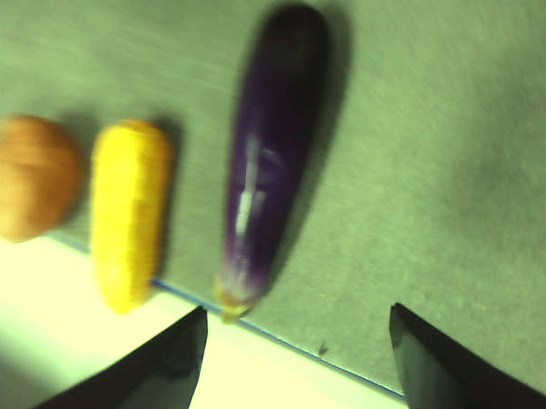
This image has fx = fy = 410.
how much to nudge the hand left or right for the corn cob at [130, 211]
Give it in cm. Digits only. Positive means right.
-10.7
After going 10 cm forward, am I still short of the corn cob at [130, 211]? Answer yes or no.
yes
